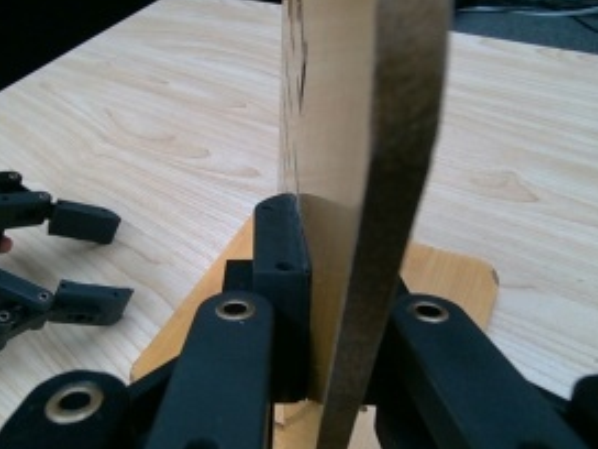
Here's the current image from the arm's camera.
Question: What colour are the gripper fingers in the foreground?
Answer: The gripper fingers in the foreground are black.

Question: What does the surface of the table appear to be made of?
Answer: The table surface appears to be made of wood or a wood-effect laminate.

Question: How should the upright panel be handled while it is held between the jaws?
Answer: Grip it firmly and keep it upright.

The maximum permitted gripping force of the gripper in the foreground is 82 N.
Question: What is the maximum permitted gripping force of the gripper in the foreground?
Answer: 82 N.

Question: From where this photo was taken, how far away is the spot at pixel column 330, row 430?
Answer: 74 millimetres

